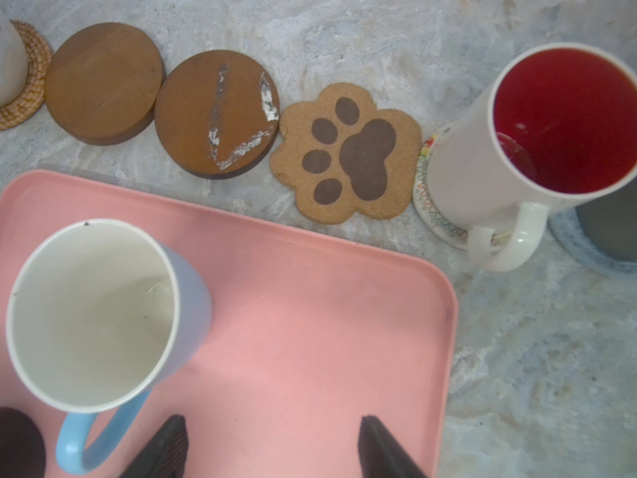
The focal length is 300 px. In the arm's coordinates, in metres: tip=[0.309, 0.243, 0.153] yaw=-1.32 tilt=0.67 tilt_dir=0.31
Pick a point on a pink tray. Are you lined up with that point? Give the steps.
Pink tray: pixel (305, 319)
Spot straight below the gripper: (286, 372)
Offset right in the image ≈ 0.015 m
Offset up in the image ≈ 0.038 m
Image right, in the arm's axes = (cos(yaw), sin(yaw)) = (cos(-1.32), sin(-1.32)) = (0.248, -0.969)
Image up, in the arm's axes = (-sin(yaw), cos(yaw)) = (0.969, 0.248)
Move = offset right * image right + offset up * image up = 0.015 * (0.248, -0.969) + 0.038 * (0.969, 0.248) = (0.041, -0.005) m
Target = tip + move = (0.309, 0.243) + (0.041, -0.005) = (0.350, 0.238) m
Length of the move = sqrt(0.041^2 + (-0.005)^2) = 0.041 m
Lined up (within 0.02 m)? 0.041 >= 0.02, so no
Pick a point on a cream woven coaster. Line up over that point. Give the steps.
Cream woven coaster: pixel (425, 197)
Spot straight below the gripper: (286, 372)
Offset right in the image ≈ 0.117 m
Offset up in the image ≈ 0.133 m
Image right, in the arm's axes = (cos(yaw), sin(yaw)) = (cos(-1.32), sin(-1.32)) = (0.248, -0.969)
Image up, in the arm's axes = (-sin(yaw), cos(yaw)) = (0.969, 0.248)
Move = offset right * image right + offset up * image up = 0.117 * (0.248, -0.969) + 0.133 * (0.969, 0.248) = (0.158, -0.080) m
Target = tip + move = (0.309, 0.243) + (0.158, -0.080) = (0.467, 0.163) m
Length of the move = sqrt(0.158^2 + (-0.080)^2) = 0.177 m
Lined up to begin with (within 0.02 m)? 0.177 >= 0.02, so no
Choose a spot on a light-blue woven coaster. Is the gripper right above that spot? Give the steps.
Light-blue woven coaster: pixel (577, 248)
Spot straight below the gripper: (286, 372)
Offset right in the image ≈ 0.229 m
Offset up in the image ≈ 0.091 m
Image right, in the arm's axes = (cos(yaw), sin(yaw)) = (cos(-1.32), sin(-1.32)) = (0.248, -0.969)
Image up, in the arm's axes = (-sin(yaw), cos(yaw)) = (0.969, 0.248)
Move = offset right * image right + offset up * image up = 0.229 * (0.248, -0.969) + 0.091 * (0.969, 0.248) = (0.145, -0.199) m
Target = tip + move = (0.309, 0.243) + (0.145, -0.199) = (0.454, 0.044) m
Length of the move = sqrt(0.145^2 + (-0.199)^2) = 0.246 m
Lined up (within 0.02 m)? 0.246 >= 0.02, so no
